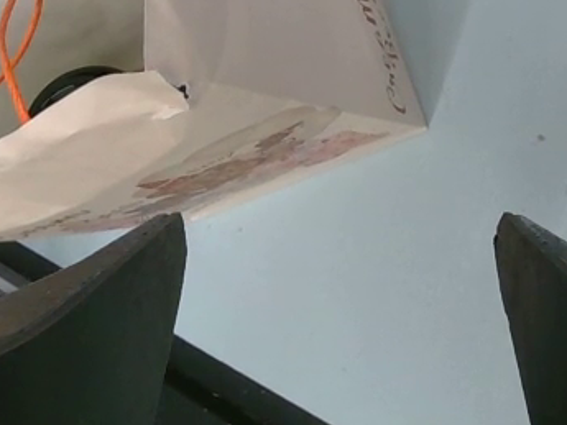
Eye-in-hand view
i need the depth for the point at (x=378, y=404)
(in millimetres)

468

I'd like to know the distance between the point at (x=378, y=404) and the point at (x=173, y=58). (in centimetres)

33.5

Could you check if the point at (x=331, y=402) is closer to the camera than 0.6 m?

yes

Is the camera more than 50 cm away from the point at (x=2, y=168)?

no

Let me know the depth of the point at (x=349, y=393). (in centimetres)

47.9

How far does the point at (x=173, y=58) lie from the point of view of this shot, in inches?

8.3

